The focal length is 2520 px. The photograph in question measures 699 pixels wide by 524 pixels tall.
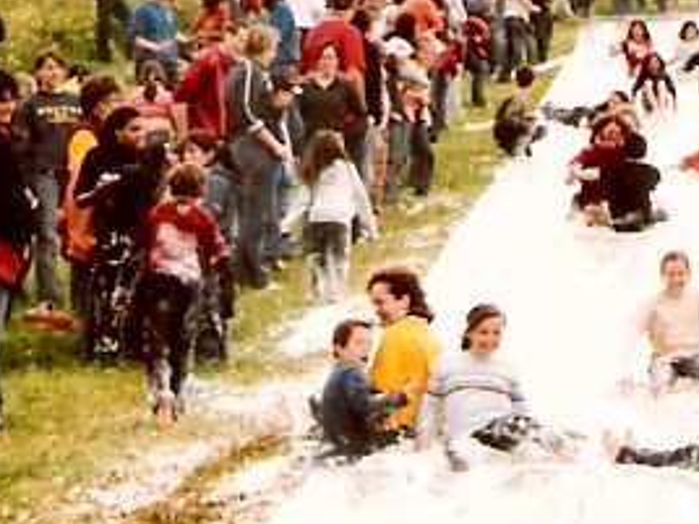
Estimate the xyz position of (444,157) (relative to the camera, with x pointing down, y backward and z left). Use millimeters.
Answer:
(-1027, -24758, -936)

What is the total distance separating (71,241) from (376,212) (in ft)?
20.1

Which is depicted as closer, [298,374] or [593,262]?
[298,374]

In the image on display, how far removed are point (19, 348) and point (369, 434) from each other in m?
3.75

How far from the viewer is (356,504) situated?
12.0 meters

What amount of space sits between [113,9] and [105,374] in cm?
1526

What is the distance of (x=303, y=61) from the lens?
1989 cm

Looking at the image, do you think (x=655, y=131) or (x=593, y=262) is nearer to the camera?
(x=593, y=262)

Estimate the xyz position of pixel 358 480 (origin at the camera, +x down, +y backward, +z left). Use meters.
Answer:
(1.08, -12.41, -0.05)

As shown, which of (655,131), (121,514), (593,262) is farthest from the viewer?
(655,131)

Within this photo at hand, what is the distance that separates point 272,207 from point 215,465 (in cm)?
550

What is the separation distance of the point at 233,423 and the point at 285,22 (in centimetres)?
994

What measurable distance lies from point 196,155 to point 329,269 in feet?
8.28

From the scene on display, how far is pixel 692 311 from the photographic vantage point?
15291 millimetres

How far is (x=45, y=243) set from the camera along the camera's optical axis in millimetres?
16887

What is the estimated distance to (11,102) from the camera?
13.6 meters

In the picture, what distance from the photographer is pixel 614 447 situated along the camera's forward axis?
12.9m

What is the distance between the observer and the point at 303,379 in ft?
50.5

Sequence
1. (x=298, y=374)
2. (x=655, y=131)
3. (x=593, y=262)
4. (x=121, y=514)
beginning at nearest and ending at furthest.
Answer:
(x=121, y=514), (x=298, y=374), (x=593, y=262), (x=655, y=131)

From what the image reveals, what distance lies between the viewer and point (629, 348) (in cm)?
1522

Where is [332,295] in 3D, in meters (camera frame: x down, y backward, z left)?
(0.24, -17.66, 0.12)

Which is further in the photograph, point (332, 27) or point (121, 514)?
point (332, 27)

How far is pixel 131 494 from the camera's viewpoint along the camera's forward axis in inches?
495
